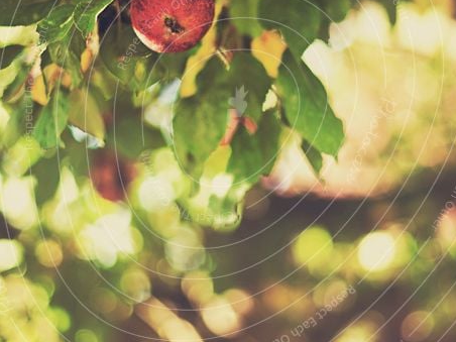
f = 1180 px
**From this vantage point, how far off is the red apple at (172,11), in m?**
Approximately 0.905 meters.

